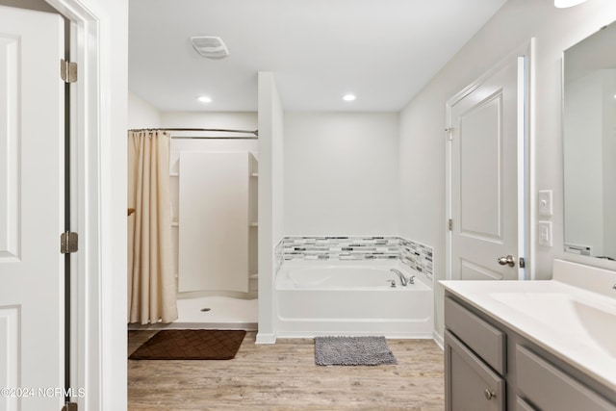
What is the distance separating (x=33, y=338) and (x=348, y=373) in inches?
71.8

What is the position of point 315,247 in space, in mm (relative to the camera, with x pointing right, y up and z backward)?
(90, -527, -3758)

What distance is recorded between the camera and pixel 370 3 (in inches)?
70.1

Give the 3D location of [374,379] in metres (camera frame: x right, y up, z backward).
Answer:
(0.47, -1.21, -2.10)

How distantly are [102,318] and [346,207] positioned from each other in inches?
115

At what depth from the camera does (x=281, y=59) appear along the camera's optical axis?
8.05 ft

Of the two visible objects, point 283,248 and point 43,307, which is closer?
point 43,307

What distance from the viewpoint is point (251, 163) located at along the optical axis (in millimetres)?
3818

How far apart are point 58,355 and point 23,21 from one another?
4.31 ft

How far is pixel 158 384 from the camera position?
2.06 m

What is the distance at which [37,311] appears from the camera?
117 cm

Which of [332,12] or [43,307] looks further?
[332,12]

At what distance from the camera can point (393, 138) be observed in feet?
12.5

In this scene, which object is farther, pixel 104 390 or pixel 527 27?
pixel 527 27

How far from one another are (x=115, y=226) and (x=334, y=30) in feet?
5.88

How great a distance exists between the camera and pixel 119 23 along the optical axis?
4.44 ft

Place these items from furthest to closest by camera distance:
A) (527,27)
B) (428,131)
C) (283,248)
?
(283,248) → (428,131) → (527,27)

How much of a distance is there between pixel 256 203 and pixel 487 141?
2.69 meters

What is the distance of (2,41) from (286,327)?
8.50ft

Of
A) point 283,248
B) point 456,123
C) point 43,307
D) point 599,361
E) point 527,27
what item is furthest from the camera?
point 283,248

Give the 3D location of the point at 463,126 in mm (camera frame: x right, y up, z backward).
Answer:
(1091, 554, -2117)

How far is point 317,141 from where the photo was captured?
3.78m

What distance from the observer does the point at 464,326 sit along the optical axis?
116 centimetres
